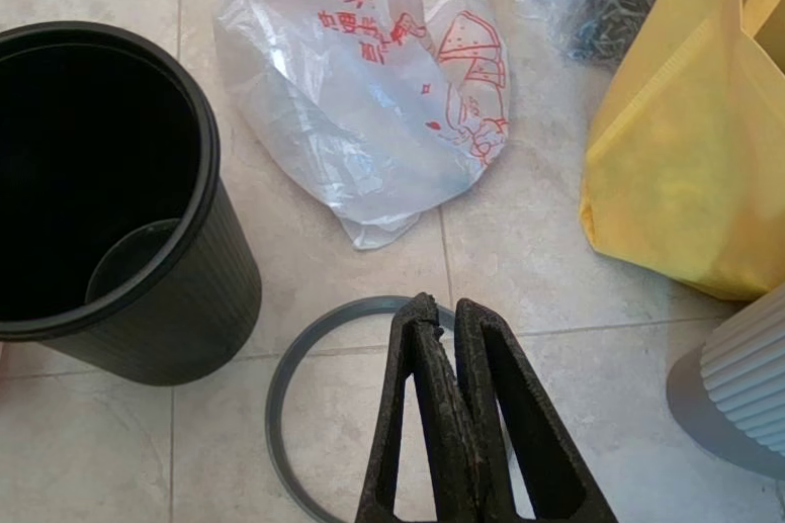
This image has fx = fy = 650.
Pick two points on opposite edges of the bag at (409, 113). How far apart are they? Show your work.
Actual span: about 27.4 cm
Edge pixels: (242, 113), (507, 113)
Span in the image = 507 - 242 = 265 px
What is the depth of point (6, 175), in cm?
54.8
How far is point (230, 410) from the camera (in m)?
0.651
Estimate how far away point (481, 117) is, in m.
0.636
